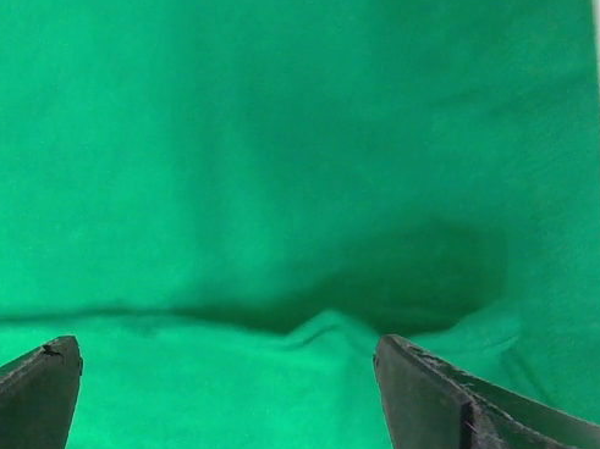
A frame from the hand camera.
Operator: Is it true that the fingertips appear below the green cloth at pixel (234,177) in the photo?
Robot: Yes.
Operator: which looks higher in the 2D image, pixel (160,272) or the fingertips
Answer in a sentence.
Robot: In the 2D image, pixel (160,272) appears higher than the fingertips.
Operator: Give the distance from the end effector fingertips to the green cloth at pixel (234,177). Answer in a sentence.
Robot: I estimate 0.099 m.
